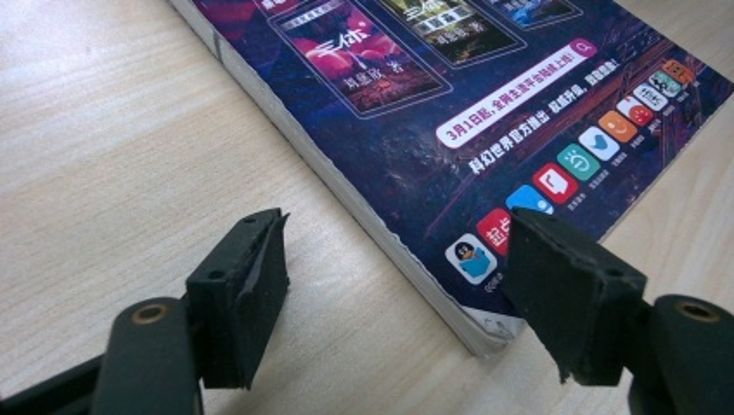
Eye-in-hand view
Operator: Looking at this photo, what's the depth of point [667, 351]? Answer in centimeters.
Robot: The camera is 5.3 cm from point [667, 351].
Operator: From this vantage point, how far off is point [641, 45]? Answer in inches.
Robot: Roughly 6.9 in from the viewpoint.
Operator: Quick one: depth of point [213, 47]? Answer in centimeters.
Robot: Roughly 13.8 cm.
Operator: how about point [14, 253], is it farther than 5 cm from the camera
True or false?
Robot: true
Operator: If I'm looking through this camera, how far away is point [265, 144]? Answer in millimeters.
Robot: Its depth is about 129 mm.
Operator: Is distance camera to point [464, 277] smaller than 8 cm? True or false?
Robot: false
